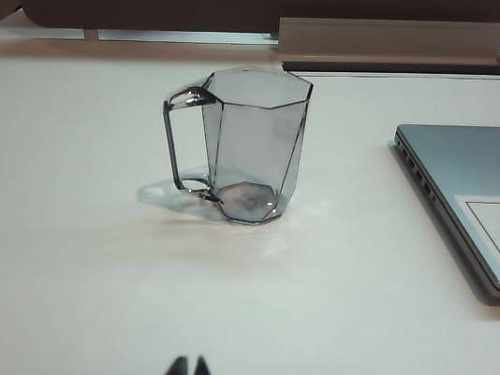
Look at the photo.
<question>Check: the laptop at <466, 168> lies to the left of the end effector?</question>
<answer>no</answer>
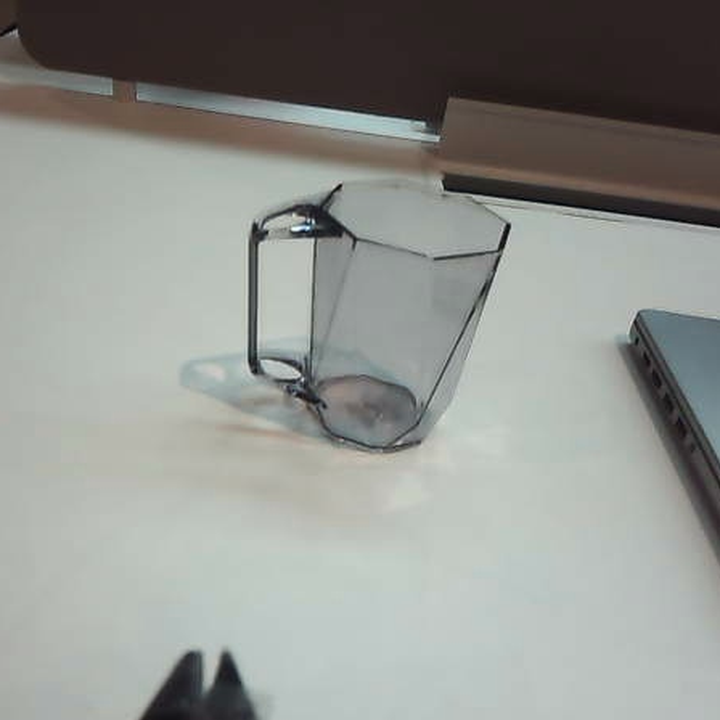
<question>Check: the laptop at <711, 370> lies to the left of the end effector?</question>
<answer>no</answer>
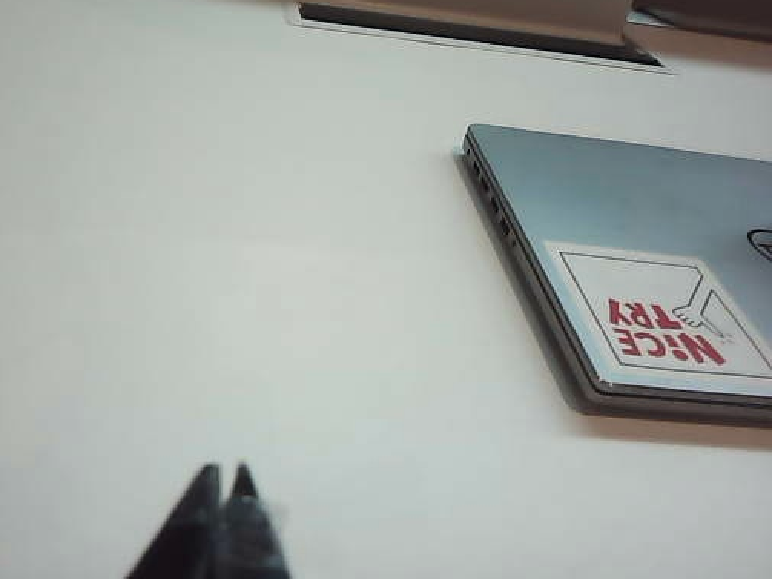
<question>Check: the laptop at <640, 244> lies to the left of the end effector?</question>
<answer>no</answer>
